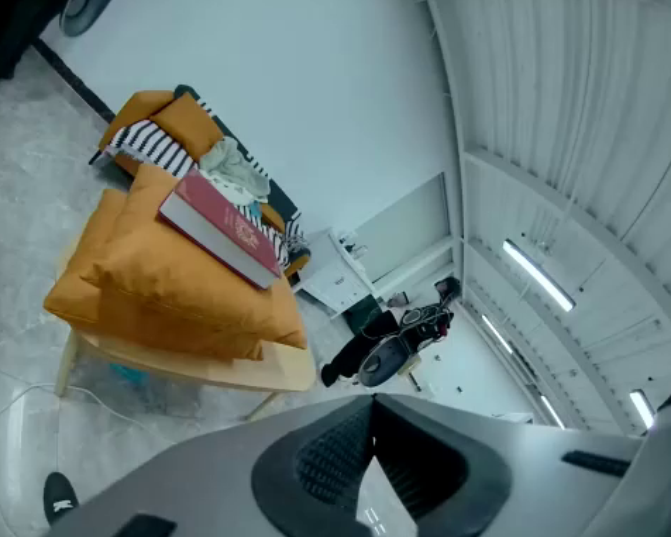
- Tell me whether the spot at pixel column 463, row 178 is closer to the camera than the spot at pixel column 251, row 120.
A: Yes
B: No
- B
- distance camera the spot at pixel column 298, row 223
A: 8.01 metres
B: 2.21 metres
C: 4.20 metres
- B
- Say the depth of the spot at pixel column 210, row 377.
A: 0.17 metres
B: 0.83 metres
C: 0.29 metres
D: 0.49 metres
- D
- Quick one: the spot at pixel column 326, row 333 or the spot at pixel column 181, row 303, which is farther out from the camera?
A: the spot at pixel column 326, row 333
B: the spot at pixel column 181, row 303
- A
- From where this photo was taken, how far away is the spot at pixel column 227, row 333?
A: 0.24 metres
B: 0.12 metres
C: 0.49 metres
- C
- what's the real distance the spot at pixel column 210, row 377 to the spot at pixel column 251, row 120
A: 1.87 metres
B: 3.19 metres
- A
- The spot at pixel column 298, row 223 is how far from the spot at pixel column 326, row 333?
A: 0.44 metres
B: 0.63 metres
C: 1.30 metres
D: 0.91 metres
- C
